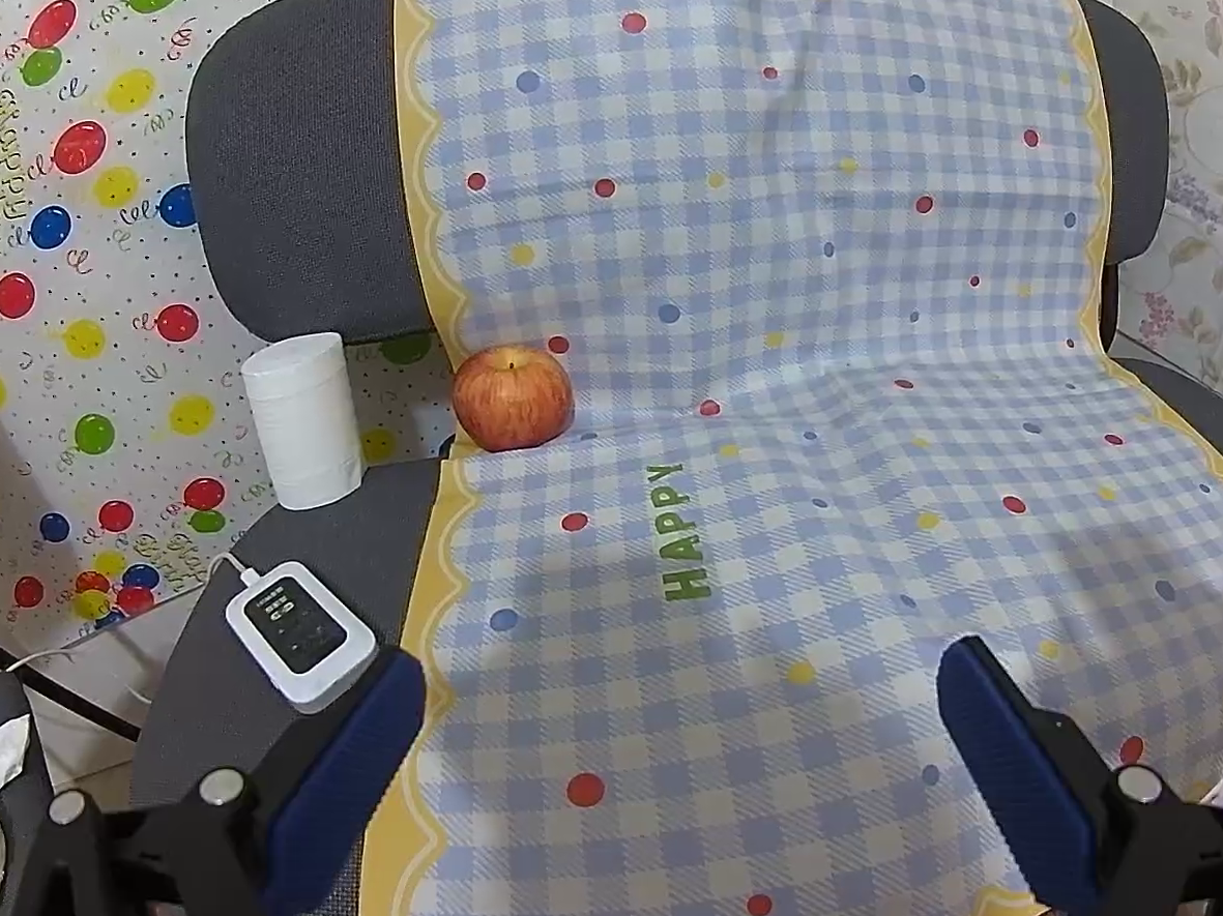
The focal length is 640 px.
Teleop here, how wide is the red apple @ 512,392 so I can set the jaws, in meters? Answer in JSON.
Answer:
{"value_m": 0.082}
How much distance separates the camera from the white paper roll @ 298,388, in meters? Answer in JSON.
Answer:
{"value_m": 0.350}
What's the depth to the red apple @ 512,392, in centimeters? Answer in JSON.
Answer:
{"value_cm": 40.4}
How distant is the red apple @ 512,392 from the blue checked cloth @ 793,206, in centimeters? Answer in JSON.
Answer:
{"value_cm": 23.3}
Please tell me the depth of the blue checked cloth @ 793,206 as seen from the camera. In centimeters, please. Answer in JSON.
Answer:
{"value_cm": 41.7}
